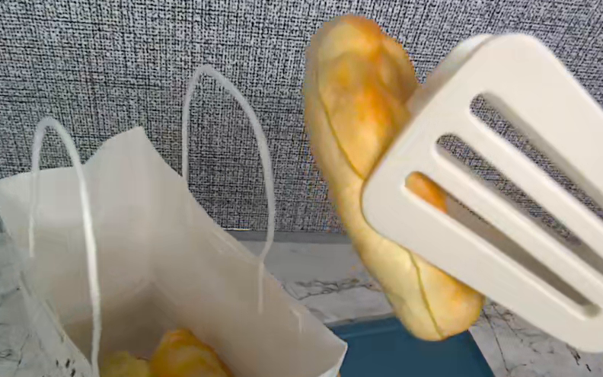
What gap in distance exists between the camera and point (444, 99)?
121 millimetres

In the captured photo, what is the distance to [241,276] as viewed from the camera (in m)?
0.325

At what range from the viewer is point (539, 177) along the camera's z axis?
12.5cm

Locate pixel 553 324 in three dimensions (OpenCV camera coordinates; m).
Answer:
(0.068, 0.035, 0.141)

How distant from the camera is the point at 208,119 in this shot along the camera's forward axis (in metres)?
0.603

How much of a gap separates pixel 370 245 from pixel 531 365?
0.551 m

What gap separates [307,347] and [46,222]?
0.627 feet

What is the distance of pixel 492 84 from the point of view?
0.118 metres

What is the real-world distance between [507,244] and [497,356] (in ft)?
1.717

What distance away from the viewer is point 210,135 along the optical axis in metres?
0.615

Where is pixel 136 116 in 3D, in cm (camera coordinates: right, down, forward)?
(-19.1, -7.6, 58.5)

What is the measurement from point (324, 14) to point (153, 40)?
17.9 cm

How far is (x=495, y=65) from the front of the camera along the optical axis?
0.117 metres

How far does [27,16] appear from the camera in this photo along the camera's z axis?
1.629 ft

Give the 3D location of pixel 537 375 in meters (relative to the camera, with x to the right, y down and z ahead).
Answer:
(0.272, 0.204, 0.593)

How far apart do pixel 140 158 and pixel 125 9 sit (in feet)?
0.705

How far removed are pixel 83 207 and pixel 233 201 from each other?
0.345m

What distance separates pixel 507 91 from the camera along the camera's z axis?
11.8 centimetres
